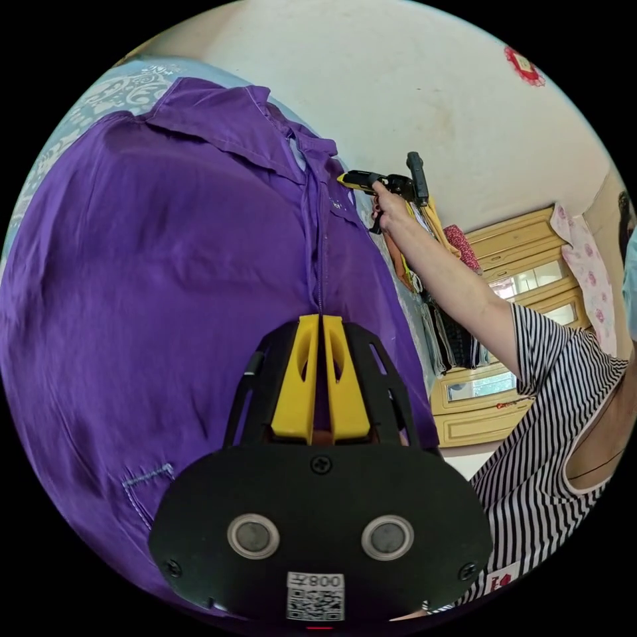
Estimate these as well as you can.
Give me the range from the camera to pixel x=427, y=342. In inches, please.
About 39.7 in.

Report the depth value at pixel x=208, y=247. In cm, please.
It's about 12.2 cm away.

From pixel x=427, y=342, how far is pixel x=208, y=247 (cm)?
That's roughly 116.1 cm.

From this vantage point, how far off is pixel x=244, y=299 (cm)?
13.9 cm, roughly.

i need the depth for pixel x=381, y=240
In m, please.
That's 0.712 m.

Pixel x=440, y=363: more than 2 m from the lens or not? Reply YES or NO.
NO

